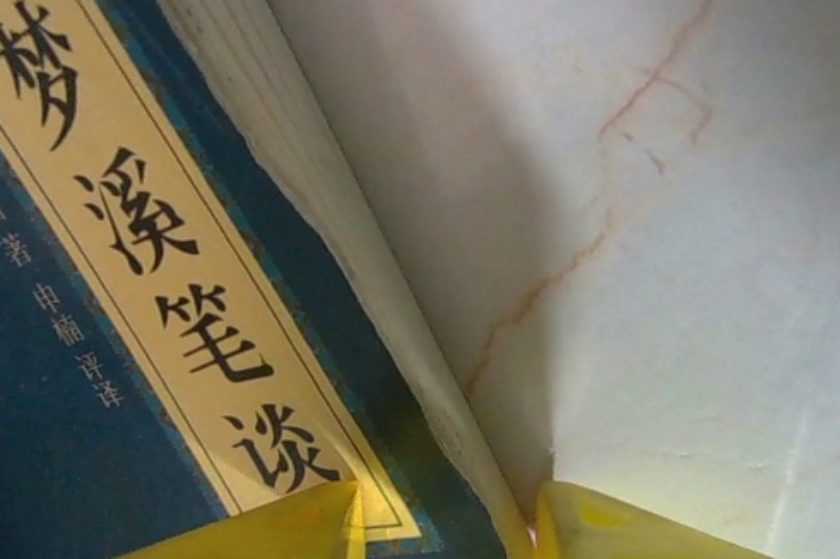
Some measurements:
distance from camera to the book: 9.0cm
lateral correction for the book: Left
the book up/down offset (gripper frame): 2.5cm up
